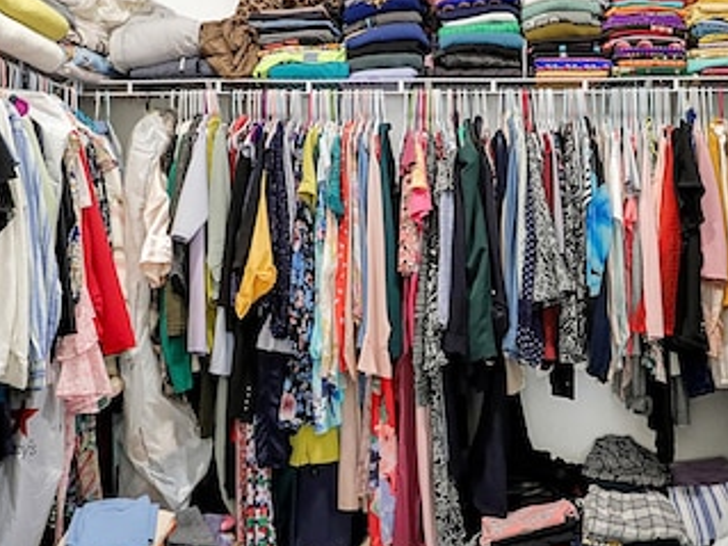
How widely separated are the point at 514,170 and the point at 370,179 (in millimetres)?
511

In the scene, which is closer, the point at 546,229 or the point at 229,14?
the point at 546,229

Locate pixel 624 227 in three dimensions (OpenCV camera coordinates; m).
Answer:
(0.92, -0.16, 2.37)

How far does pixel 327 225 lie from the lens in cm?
252

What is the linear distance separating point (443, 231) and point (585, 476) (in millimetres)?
1094

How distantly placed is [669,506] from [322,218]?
1.62 m

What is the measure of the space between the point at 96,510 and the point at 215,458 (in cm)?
50

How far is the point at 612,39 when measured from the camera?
258 centimetres

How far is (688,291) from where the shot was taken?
7.50 ft

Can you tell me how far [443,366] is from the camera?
2.51m

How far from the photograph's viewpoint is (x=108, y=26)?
9.52ft

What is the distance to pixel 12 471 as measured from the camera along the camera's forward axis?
2201 mm

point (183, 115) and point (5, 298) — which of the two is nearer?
point (5, 298)

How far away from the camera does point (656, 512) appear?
2.39 metres

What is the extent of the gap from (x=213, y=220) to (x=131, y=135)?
0.71 metres

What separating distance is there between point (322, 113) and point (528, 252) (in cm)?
100

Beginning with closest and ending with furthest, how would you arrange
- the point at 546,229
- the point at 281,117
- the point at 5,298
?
the point at 5,298, the point at 546,229, the point at 281,117

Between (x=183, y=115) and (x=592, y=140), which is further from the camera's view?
(x=183, y=115)

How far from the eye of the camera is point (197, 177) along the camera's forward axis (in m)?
2.56

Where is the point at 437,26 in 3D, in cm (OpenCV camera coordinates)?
(30, -99, 275)

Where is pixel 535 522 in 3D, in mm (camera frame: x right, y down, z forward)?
(607, 870, 2438)

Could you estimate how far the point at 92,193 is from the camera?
7.74ft

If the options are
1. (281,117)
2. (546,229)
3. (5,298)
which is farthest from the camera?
(281,117)
